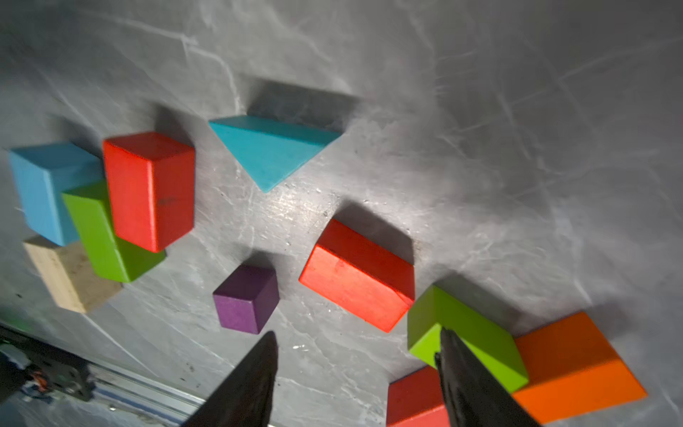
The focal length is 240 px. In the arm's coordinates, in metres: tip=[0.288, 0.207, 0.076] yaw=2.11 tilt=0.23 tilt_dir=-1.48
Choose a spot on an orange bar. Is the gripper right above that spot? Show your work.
Orange bar: pixel (582, 380)
Spot straight below the gripper: (363, 282)
Error right in the picture ≈ 0.116 m
Error up in the picture ≈ -0.040 m
Picture right, in the arm's axes = (cos(yaw), sin(yaw)) = (cos(2.11), sin(2.11)) = (-0.513, 0.858)
Picture up, in the arm's axes = (-sin(yaw), cos(yaw)) = (-0.858, -0.513)
Move = error right × picture right + error up × picture up = 0.116 × (-0.513, 0.858) + (-0.040) × (-0.858, -0.513) = (-0.025, 0.120) m
Goal = tip + move = (0.288, 0.207) + (-0.025, 0.120) = (0.263, 0.327) m
Distance to move = √((-0.025)² + 0.120²) = 0.123 m
Lined up (within 0.02 m)? 0.123 ≥ 0.02, so no
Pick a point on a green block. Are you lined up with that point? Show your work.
Green block: pixel (119, 260)
Spot straight below the gripper: (363, 282)
Error right in the picture ≈ -0.169 m
Error up in the picture ≈ -0.008 m, after correcting for the viewing angle (in raw pixels, the point is above the landing spot)
Picture right, in the arm's axes = (cos(yaw), sin(yaw)) = (cos(2.11), sin(2.11)) = (-0.513, 0.858)
Picture up, in the arm's axes = (-sin(yaw), cos(yaw)) = (-0.858, -0.513)
Move = error right × picture right + error up × picture up = -0.169 × (-0.513, 0.858) + (-0.008) × (-0.858, -0.513) = (0.094, -0.141) m
Goal = tip + move = (0.288, 0.207) + (0.094, -0.141) = (0.382, 0.066) m
Distance to move = √(0.094² + (-0.141)²) = 0.169 m
Lined up (within 0.02 m)? 0.169 ≥ 0.02, so no
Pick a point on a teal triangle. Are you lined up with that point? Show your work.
Teal triangle: pixel (271, 147)
Spot straight below the gripper: (363, 282)
Error right in the picture ≈ -0.044 m
Error up in the picture ≈ 0.067 m
Picture right, in the arm's axes = (cos(yaw), sin(yaw)) = (cos(2.11), sin(2.11)) = (-0.513, 0.858)
Picture up, in the arm's axes = (-sin(yaw), cos(yaw)) = (-0.858, -0.513)
Move = error right × picture right + error up × picture up = -0.044 × (-0.513, 0.858) + 0.067 × (-0.858, -0.513) = (-0.035, -0.072) m
Goal = tip + move = (0.288, 0.207) + (-0.035, -0.072) = (0.253, 0.135) m
Distance to move = √((-0.035)² + (-0.072)²) = 0.080 m
Lined up (within 0.02 m)? 0.080 ≥ 0.02, so no
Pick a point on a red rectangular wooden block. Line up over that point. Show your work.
Red rectangular wooden block: pixel (148, 162)
Spot straight below the gripper: (363, 282)
Error right in the picture ≈ -0.119 m
Error up in the picture ≈ 0.057 m
Picture right, in the arm's axes = (cos(yaw), sin(yaw)) = (cos(2.11), sin(2.11)) = (-0.513, 0.858)
Picture up, in the arm's axes = (-sin(yaw), cos(yaw)) = (-0.858, -0.513)
Move = error right × picture right + error up × picture up = -0.119 × (-0.513, 0.858) + 0.057 × (-0.858, -0.513) = (0.012, -0.131) m
Goal = tip + move = (0.288, 0.207) + (0.012, -0.131) = (0.300, 0.076) m
Distance to move = √(0.012² + (-0.131)²) = 0.132 m
Lined up before moving (within 0.02 m)? 0.132 ≥ 0.02, so no
